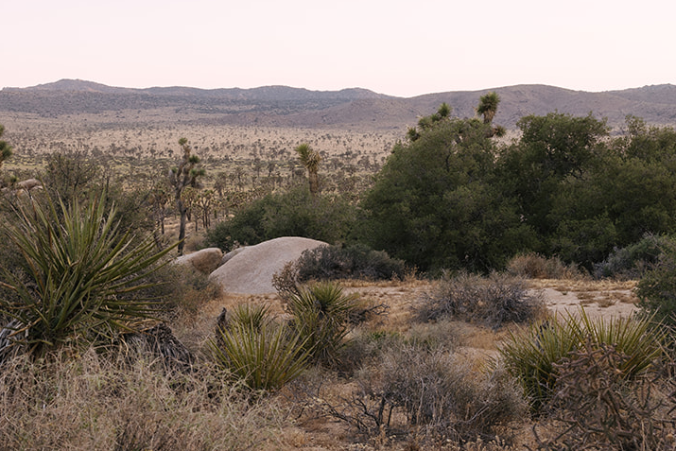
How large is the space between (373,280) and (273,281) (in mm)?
4867

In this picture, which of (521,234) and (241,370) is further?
(521,234)

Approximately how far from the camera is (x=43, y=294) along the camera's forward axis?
27.6 feet

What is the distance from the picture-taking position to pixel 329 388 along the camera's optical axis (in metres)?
12.6

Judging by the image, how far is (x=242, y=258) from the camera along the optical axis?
2717 cm

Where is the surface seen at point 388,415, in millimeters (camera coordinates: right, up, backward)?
(561, -2168, -10625)

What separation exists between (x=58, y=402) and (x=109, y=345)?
3.05 meters

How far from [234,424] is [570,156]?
24847mm

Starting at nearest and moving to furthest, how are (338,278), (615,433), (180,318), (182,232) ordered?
1. (615,433)
2. (180,318)
3. (338,278)
4. (182,232)

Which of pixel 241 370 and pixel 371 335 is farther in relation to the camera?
pixel 371 335

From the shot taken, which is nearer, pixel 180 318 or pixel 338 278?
pixel 180 318

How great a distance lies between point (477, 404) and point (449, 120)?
21599mm

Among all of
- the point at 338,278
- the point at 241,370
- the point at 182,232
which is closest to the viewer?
the point at 241,370

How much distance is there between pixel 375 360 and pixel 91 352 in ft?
22.3

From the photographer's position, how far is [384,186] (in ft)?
94.1

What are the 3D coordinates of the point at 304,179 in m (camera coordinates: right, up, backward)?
(-2.42, 3.18, -65.92)

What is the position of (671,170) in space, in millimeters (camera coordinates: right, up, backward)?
(9067, 1422, -27566)

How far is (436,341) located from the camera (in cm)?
1362

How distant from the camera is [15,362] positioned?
630 cm

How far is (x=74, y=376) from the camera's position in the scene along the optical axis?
6106 millimetres

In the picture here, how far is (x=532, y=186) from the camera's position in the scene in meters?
29.0

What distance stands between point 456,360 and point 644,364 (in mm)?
2088

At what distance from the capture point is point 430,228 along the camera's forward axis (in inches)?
1092
